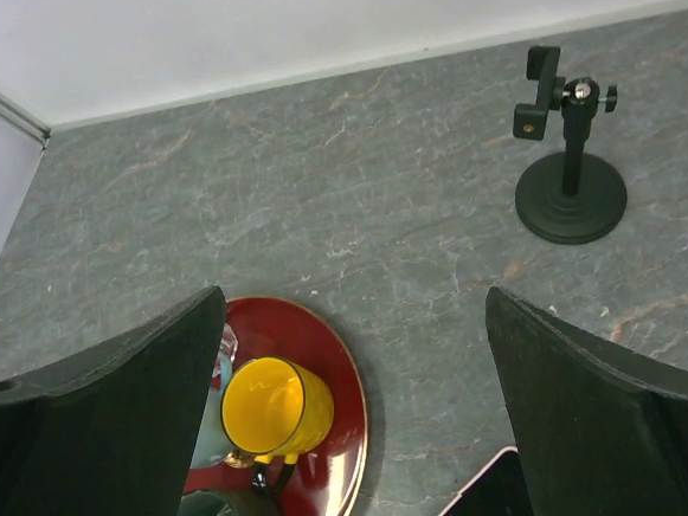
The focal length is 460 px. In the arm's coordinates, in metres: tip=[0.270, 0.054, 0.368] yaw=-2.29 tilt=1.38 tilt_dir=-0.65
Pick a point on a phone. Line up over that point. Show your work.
Phone: pixel (495, 492)
Going straight down, the gripper lands at: (476, 422)
Offset right in the picture ≈ 0.010 m
Offset up in the picture ≈ -0.059 m
Picture right, in the arm's axes = (cos(yaw), sin(yaw)) = (cos(-2.29), sin(-2.29)) = (-0.659, -0.752)
Picture up, in the arm's axes = (-sin(yaw), cos(yaw)) = (0.752, -0.659)
Move = offset right * picture right + offset up * picture up = 0.010 * (-0.659, -0.752) + (-0.059) * (0.752, -0.659) = (-0.051, 0.031) m
Target = tip + move = (0.270, 0.054) + (-0.051, 0.031) = (0.219, 0.085) m
Distance to move = sqrt((-0.051)^2 + 0.031^2) = 0.060 m
Lined up to begin with (within 0.02 m)? 0.060 >= 0.02, so no
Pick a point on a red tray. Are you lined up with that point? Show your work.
Red tray: pixel (271, 326)
Going straight down, the gripper lands at: (476, 422)
Offset right in the picture ≈ -0.226 m
Offset up in the picture ≈ 0.118 m
Picture right, in the arm's axes = (cos(yaw), sin(yaw)) = (cos(-2.29), sin(-2.29)) = (-0.659, -0.752)
Picture up, in the arm's axes = (-sin(yaw), cos(yaw)) = (0.752, -0.659)
Move = offset right * picture right + offset up * picture up = -0.226 * (-0.659, -0.752) + 0.118 * (0.752, -0.659) = (0.238, 0.092) m
Target = tip + move = (0.270, 0.054) + (0.238, 0.092) = (0.508, 0.146) m
Distance to move = sqrt(0.238^2 + 0.092^2) = 0.255 m
Lined up (within 0.02 m)? 0.255 >= 0.02, so no
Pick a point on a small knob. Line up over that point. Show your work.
Small knob: pixel (611, 101)
Going straight down, the gripper lands at: (476, 422)
Offset right in the picture ≈ 0.149 m
Offset up in the picture ≈ 0.208 m
Picture right, in the arm's axes = (cos(yaw), sin(yaw)) = (cos(-2.29), sin(-2.29)) = (-0.659, -0.752)
Picture up, in the arm's axes = (-sin(yaw), cos(yaw)) = (0.752, -0.659)
Move = offset right * picture right + offset up * picture up = 0.149 * (-0.659, -0.752) + 0.208 * (0.752, -0.659) = (0.058, -0.249) m
Target = tip + move = (0.270, 0.054) + (0.058, -0.249) = (0.328, -0.195) m
Distance to move = sqrt(0.058^2 + (-0.249)^2) = 0.256 m
Lined up to begin with (within 0.02 m)? 0.256 >= 0.02, so no
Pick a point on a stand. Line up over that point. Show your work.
Stand: pixel (571, 195)
Going straight down, the gripper lands at: (476, 422)
Offset right in the picture ≈ 0.129 m
Offset up in the picture ≈ 0.217 m
Picture right, in the arm's axes = (cos(yaw), sin(yaw)) = (cos(-2.29), sin(-2.29)) = (-0.659, -0.752)
Picture up, in the arm's axes = (-sin(yaw), cos(yaw)) = (0.752, -0.659)
Move = offset right * picture right + offset up * picture up = 0.129 * (-0.659, -0.752) + 0.217 * (0.752, -0.659) = (0.078, -0.240) m
Target = tip + move = (0.270, 0.054) + (0.078, -0.240) = (0.348, -0.186) m
Distance to move = sqrt(0.078^2 + (-0.240)^2) = 0.252 m
Lined up to begin with (within 0.02 m)? 0.252 >= 0.02, so no
